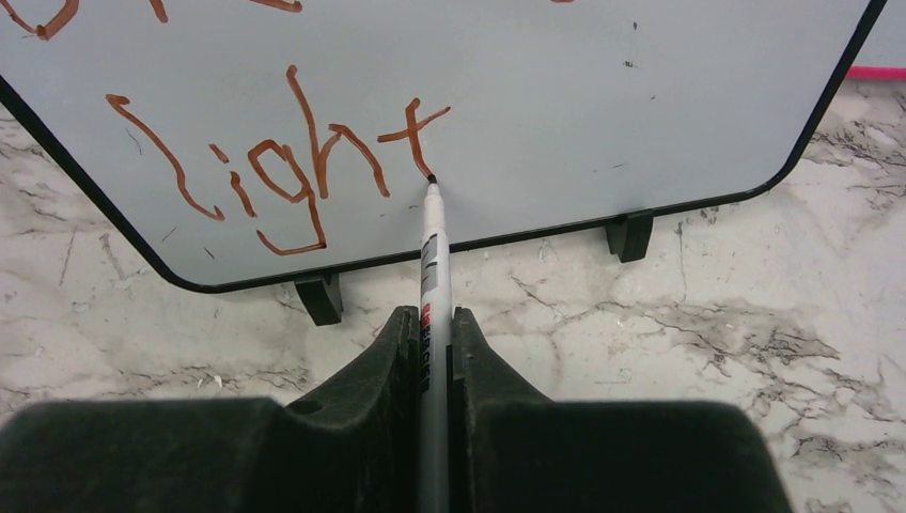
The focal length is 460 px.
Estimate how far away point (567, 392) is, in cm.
24.5
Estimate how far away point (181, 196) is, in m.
0.182
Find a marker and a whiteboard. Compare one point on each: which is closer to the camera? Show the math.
Marker: pixel (435, 323), depth ≈ 13.5 cm
Whiteboard: pixel (630, 104), depth ≈ 17.9 cm
Depths: 13.5 < 17.9
Closer to the camera: marker
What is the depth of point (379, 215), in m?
0.203
